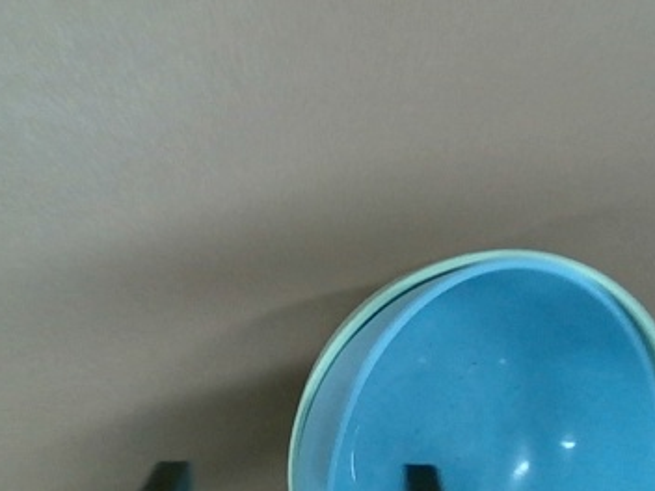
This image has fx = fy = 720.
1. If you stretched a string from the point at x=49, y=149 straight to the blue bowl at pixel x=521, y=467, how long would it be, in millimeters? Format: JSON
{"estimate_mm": 207}
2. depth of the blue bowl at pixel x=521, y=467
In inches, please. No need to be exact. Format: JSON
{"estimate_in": 11}
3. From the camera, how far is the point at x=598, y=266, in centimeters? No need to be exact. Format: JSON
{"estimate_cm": 29}
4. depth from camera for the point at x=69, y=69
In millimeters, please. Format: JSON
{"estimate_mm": 243}
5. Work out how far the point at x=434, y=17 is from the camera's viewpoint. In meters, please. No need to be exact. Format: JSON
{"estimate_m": 0.26}
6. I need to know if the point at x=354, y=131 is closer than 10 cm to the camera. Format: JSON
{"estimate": false}
